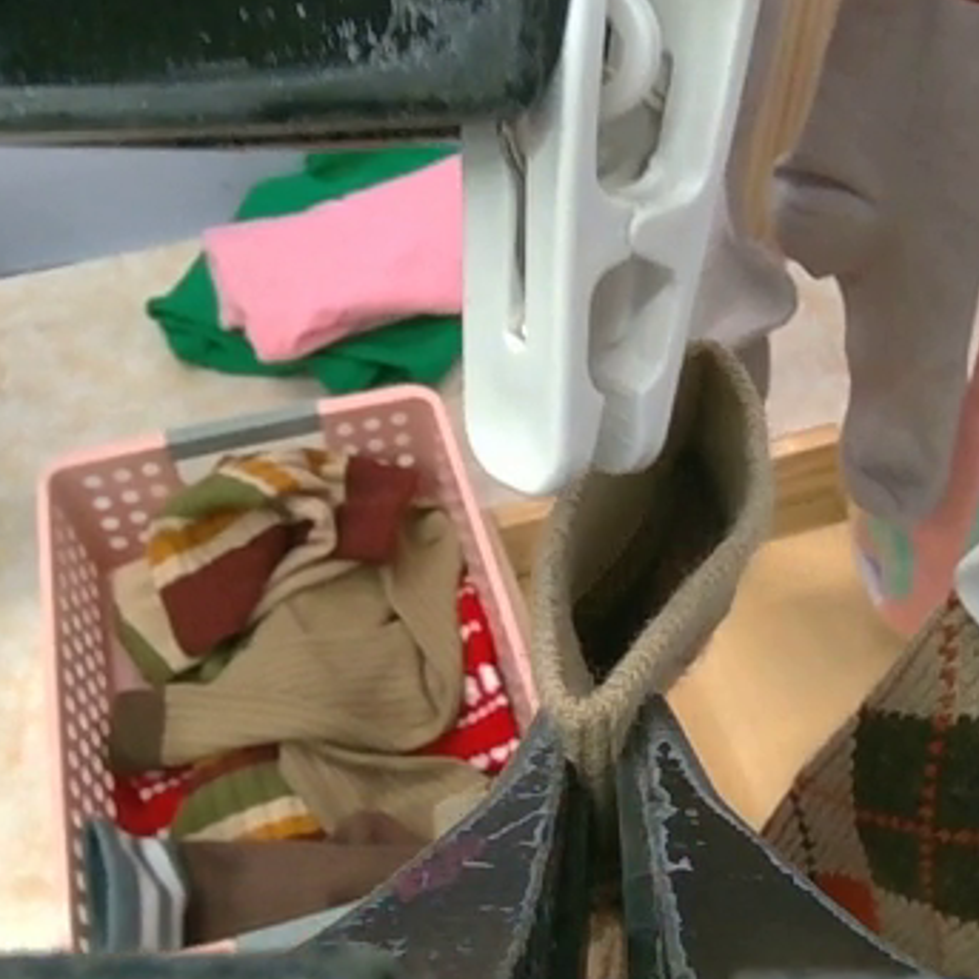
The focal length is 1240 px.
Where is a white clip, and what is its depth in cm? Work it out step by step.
Location: (589, 215)
Opposite edges: (464, 162), (719, 188)
Size in pixels = √((719 - 464)² + (188 - 162)²) = 256 px
Physical size ≈ 2.3 cm
Distance from the camera = focal length × physical size / size in pixels = 1240 × 2.3 / 256 = 11.1 cm
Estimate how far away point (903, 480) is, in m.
0.545
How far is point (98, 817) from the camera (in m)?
0.533
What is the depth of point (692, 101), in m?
0.109
